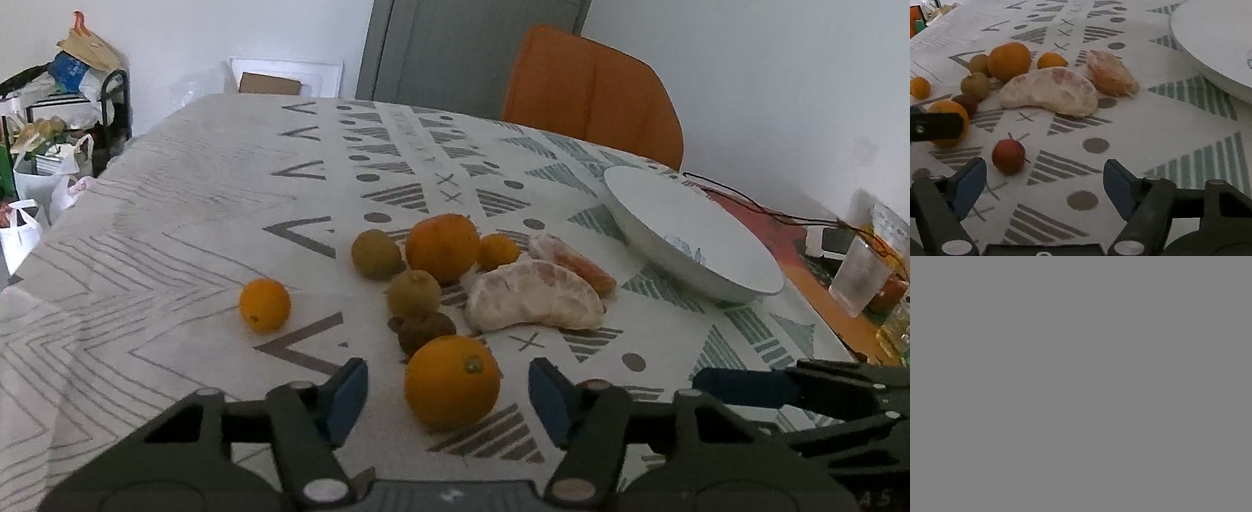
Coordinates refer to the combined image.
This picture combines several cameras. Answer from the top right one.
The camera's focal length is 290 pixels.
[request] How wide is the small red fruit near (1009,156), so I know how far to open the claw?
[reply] 2.2 centimetres
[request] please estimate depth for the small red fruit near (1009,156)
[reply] 18.4 centimetres
